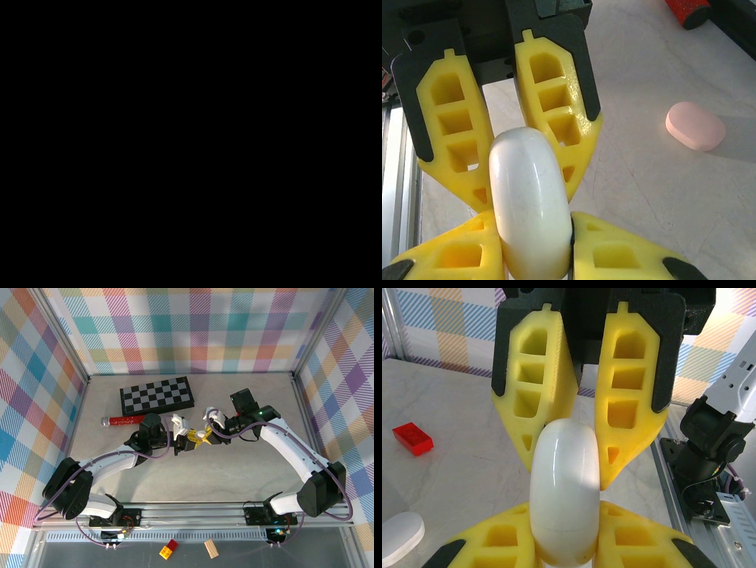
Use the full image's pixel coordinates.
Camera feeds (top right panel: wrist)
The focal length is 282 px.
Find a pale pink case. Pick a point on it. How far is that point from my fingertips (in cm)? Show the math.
Where the fingertips would meet: at (537, 230), depth ≈ 9.3 cm
Pale pink case: at (695, 126), depth ≈ 29.6 cm
Ahead = object depth - fingertip depth = 29.6 - 9.3 = 20.3 cm
Right of the fingertips ≈ 17.1 cm
Down from the fingertips ≈ -3.3 cm
Straight-line distance = sqrt(ahead^2 + right^2 + down^2) = sqrt(20.3^2 + 17.1^2 + (-3.3)^2) = 26.7 cm
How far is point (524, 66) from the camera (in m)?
0.100
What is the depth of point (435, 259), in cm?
6.4
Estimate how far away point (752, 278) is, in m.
0.250
